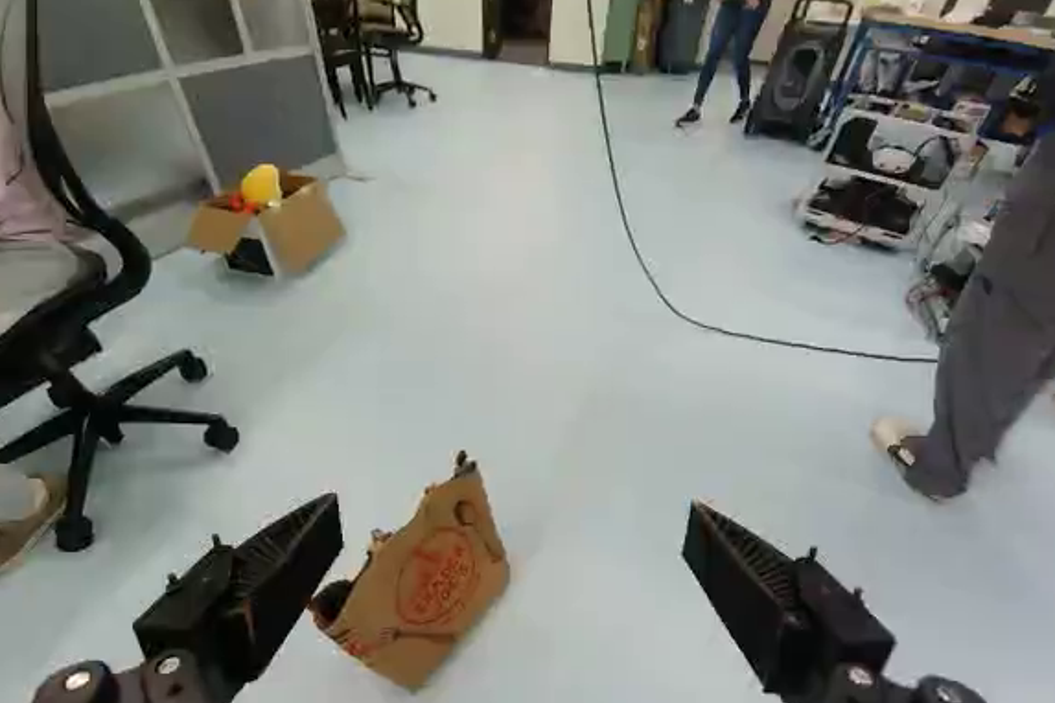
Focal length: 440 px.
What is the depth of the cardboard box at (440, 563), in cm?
74.1
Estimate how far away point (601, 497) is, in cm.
118.0
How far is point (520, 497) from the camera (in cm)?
117.2
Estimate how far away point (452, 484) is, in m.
0.794
